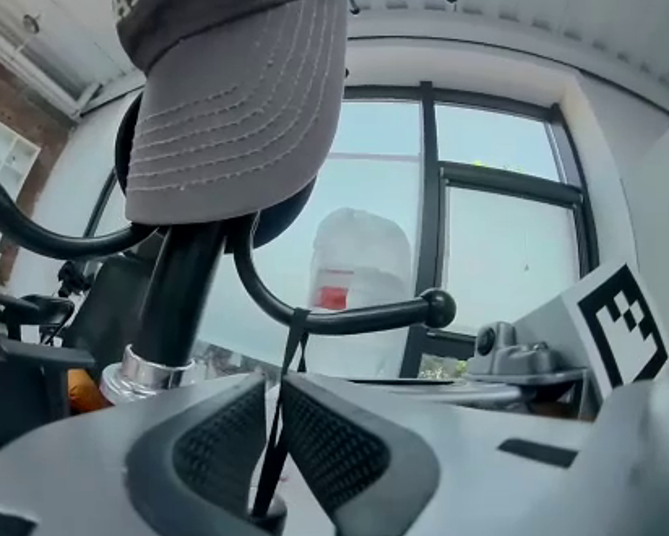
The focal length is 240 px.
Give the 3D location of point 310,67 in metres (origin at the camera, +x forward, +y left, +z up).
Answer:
(0.079, 0.005, 0.078)

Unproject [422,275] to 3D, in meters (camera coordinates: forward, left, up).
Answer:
(1.078, -0.386, -0.033)

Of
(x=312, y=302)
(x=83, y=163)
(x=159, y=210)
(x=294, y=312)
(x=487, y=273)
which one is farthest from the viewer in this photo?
(x=83, y=163)

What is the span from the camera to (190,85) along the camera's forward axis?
0.06 m

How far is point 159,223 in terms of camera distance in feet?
0.24

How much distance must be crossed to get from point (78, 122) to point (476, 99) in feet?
12.28

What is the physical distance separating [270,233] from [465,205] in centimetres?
128.8

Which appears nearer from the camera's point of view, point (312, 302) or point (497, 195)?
point (312, 302)

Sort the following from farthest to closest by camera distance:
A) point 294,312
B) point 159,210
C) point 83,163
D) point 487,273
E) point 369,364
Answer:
point 83,163
point 487,273
point 369,364
point 294,312
point 159,210

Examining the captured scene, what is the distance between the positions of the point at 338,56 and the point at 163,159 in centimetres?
8.8

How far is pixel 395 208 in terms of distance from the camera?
1229 millimetres

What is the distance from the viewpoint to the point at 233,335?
3.913 ft

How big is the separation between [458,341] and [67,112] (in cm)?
386.3

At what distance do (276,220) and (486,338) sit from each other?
148 mm

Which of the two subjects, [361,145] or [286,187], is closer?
[286,187]

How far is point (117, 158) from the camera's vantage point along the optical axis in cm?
9.3

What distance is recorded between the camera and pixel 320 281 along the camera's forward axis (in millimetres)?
629

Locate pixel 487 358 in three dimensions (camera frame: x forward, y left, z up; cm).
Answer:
(13.9, -9.4, -5.4)

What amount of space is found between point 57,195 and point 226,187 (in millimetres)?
2687

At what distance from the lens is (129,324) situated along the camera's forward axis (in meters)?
0.61

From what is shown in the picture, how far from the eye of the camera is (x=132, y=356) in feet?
0.28

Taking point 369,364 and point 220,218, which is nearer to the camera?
point 220,218

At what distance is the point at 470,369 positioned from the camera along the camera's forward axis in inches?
5.92
